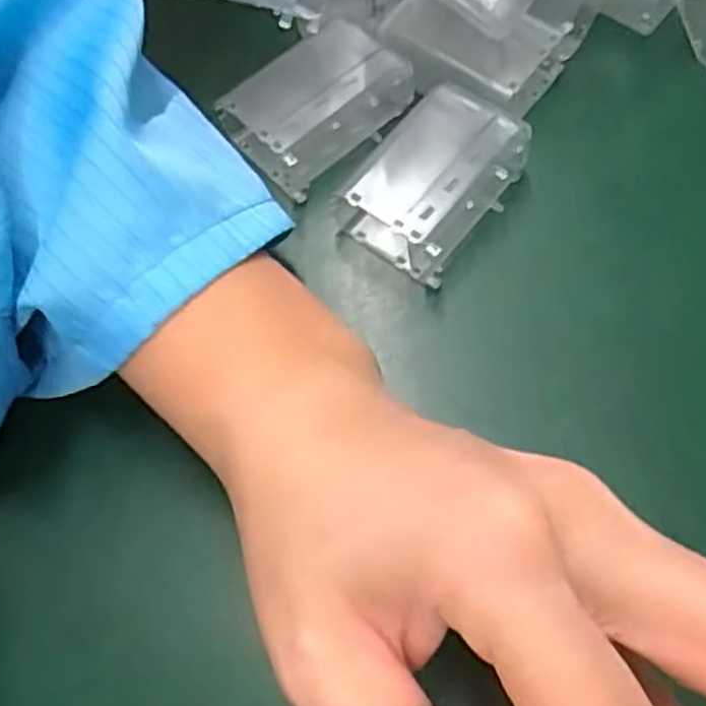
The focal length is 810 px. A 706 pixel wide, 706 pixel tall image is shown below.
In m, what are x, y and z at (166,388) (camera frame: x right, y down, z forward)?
(-0.045, 0.009, 0.199)

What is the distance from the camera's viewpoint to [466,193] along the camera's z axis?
247mm

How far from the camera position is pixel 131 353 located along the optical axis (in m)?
0.20

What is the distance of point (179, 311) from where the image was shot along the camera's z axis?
0.20 meters

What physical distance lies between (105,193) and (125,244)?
13 mm

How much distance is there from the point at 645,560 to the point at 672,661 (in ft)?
0.06

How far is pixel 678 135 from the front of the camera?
279mm

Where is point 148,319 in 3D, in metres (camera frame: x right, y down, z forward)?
(-0.049, -0.008, 0.195)

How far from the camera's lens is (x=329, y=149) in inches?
10.94

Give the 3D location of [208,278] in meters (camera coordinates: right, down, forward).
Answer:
(-0.036, -0.018, 0.202)

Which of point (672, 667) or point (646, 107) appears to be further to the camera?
point (646, 107)

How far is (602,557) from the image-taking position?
0.14 metres

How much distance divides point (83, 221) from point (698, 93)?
213mm

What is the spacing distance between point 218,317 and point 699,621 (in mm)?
123

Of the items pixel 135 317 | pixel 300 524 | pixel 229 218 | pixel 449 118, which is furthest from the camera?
pixel 449 118

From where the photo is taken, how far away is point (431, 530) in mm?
141

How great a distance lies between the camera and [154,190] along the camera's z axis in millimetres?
199

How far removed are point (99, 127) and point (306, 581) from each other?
12.2 cm

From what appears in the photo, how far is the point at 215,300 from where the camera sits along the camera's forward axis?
0.655 ft

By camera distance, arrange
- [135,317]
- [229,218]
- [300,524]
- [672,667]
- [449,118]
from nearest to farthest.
[672,667] → [300,524] → [135,317] → [229,218] → [449,118]

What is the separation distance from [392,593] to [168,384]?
3.22 inches

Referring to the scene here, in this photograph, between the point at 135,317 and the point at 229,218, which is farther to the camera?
the point at 229,218

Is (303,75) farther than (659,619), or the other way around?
(303,75)
